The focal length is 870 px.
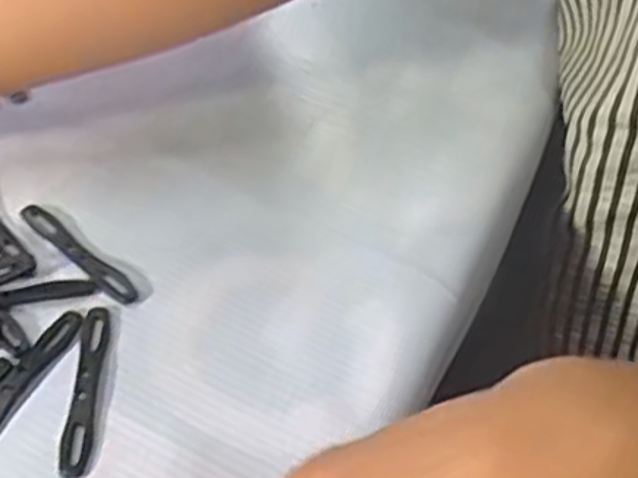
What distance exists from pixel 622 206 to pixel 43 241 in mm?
263

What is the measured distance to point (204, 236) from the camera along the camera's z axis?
0.37 meters

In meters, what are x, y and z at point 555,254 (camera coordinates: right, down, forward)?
(0.127, 0.008, 0.467)

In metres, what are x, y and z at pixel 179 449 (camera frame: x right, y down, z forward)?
(-0.048, 0.072, 0.299)

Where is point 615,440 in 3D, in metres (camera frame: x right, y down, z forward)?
(0.066, 0.045, 0.193)

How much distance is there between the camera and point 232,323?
338 mm

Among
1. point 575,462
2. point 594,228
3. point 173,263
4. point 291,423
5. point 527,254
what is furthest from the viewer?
point 527,254

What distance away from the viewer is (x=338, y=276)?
1.166ft

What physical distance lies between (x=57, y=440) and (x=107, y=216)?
105 mm

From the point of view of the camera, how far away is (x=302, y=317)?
0.34 metres

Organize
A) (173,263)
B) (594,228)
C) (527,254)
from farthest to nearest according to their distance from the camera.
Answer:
(527,254) > (594,228) > (173,263)

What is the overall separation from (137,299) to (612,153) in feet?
0.72

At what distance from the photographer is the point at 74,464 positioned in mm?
291

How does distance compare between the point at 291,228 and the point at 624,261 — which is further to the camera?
the point at 624,261

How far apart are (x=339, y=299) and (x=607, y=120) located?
147 millimetres

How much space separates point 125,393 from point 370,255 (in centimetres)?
11.4

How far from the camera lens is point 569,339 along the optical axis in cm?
51.9

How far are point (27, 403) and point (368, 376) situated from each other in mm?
122

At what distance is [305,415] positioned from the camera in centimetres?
31.0

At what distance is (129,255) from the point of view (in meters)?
0.35

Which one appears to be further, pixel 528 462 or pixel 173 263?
pixel 173 263

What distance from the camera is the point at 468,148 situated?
415 millimetres

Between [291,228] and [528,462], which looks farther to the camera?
[291,228]
